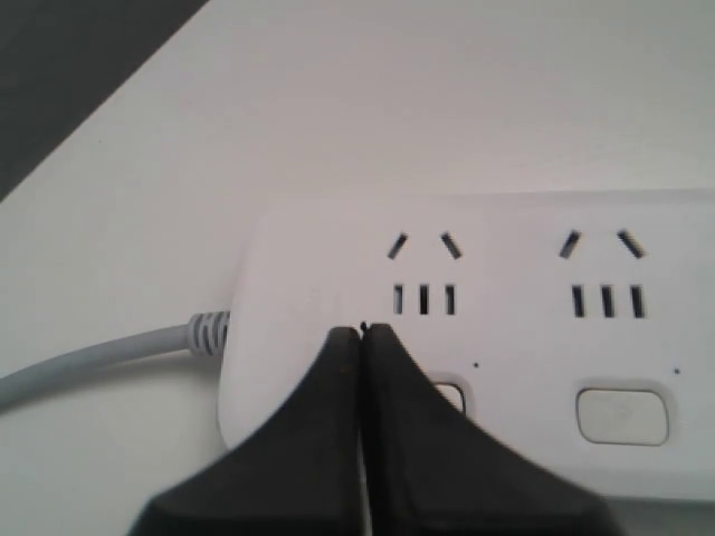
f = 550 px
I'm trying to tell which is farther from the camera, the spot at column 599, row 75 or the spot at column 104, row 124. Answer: Farther: the spot at column 104, row 124
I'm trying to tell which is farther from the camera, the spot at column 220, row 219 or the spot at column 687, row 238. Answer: Farther: the spot at column 220, row 219
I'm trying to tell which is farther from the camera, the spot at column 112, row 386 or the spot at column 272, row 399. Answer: Farther: the spot at column 112, row 386
